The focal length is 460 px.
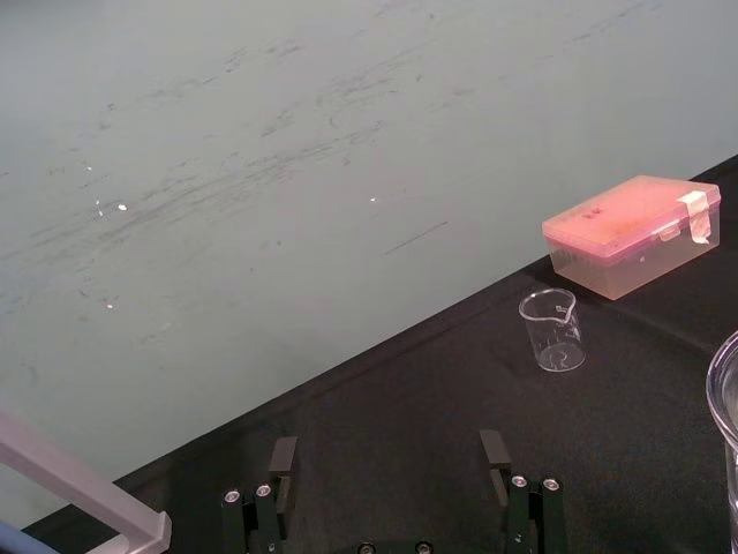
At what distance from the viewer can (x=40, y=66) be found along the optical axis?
0.541 metres

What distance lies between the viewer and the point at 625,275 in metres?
0.362

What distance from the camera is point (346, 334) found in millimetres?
742

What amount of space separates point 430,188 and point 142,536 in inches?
21.73

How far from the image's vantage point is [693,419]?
24.6cm

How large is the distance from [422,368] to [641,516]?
22.3 cm

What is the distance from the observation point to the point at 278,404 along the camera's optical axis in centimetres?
48.5

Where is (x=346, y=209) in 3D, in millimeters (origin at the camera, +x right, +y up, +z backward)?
(-39, 100, -679)

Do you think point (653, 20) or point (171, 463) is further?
point (653, 20)

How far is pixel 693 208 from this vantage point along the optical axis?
0.354 meters

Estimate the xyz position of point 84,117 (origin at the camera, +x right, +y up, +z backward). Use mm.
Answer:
(-359, 200, -564)

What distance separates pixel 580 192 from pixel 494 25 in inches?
11.84

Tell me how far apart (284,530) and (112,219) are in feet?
1.927

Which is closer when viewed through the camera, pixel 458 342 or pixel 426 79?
pixel 458 342

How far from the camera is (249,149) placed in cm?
62.2

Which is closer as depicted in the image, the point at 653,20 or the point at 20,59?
the point at 20,59

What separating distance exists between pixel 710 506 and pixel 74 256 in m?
0.698

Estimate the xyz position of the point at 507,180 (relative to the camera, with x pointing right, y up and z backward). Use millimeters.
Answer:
(214, 153, -724)

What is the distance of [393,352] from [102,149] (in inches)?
17.83

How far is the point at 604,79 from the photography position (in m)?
0.709

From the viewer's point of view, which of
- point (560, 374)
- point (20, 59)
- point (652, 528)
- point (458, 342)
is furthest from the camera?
point (20, 59)

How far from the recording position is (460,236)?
2.410ft

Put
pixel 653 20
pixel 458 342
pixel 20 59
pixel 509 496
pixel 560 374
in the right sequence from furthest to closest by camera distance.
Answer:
1. pixel 653 20
2. pixel 20 59
3. pixel 458 342
4. pixel 560 374
5. pixel 509 496
